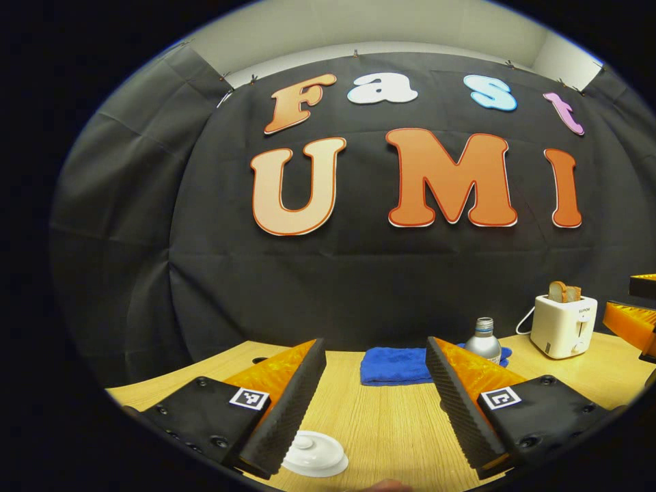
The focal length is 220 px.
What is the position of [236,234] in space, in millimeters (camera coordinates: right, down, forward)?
(-300, -42, 670)

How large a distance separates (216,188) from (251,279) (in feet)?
1.267

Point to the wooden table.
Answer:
(384,431)

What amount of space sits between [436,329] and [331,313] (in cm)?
30.4

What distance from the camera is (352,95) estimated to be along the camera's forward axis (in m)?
0.570

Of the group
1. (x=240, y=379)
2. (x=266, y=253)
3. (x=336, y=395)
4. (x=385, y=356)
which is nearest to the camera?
(x=240, y=379)

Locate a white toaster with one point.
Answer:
(563, 326)

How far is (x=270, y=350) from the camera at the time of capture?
0.611 metres

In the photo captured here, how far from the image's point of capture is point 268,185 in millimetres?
650

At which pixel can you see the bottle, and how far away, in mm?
[483,338], 220 mm

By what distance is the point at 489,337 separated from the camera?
0.710 feet

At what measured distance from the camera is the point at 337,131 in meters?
0.586

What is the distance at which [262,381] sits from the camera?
0.274ft

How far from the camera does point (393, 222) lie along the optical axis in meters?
0.534

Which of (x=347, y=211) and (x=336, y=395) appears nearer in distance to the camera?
(x=336, y=395)

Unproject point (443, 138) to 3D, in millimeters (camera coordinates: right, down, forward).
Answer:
(307, -353, 483)

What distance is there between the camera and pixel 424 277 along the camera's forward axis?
520mm

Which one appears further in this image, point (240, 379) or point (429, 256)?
point (429, 256)

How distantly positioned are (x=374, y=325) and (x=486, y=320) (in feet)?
1.218

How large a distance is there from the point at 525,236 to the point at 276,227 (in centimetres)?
70.8
